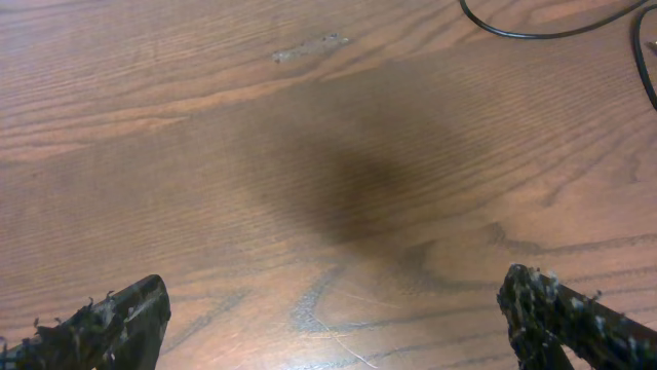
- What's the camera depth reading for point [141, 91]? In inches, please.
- 13.9 in.
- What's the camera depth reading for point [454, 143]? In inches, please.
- 11.9 in.
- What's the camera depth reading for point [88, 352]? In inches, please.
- 2.6 in.
